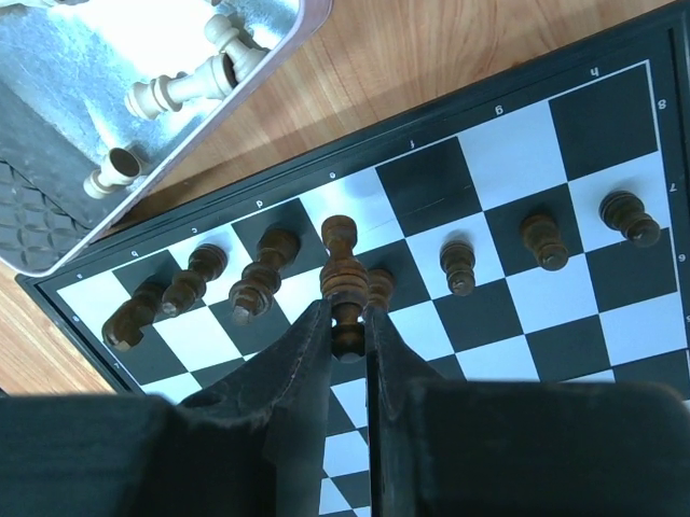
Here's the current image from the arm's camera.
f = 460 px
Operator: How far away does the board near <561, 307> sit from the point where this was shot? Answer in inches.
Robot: Around 8.4 in.
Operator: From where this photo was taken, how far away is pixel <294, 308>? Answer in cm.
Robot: Around 23.1 cm.
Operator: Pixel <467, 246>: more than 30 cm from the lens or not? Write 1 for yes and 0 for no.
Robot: 0
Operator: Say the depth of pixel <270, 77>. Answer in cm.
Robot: Around 19.8 cm.
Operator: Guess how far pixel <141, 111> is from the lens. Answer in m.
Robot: Around 0.193 m.
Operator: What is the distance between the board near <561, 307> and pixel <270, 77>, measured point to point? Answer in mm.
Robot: Around 168 mm.
